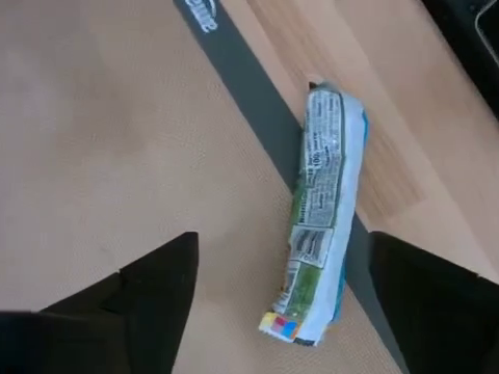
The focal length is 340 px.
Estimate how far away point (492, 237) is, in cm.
18.4
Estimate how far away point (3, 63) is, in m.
0.202
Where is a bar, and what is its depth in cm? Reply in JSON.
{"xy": [322, 219], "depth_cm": 16.0}
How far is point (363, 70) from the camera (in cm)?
19.8
